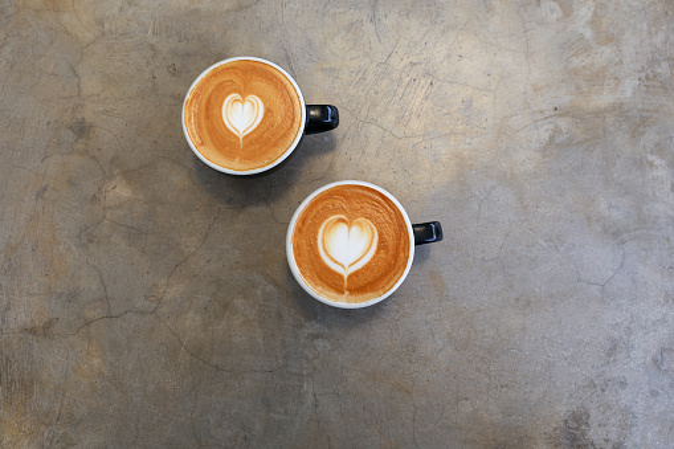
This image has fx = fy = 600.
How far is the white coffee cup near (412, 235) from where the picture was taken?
45.6 centimeters
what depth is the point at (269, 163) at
46.0 centimeters
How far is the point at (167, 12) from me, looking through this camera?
52.1 centimeters
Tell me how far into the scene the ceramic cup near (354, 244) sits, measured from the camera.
45.4 centimeters
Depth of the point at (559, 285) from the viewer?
51.5 centimeters
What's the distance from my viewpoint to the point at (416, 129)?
51.9 centimeters
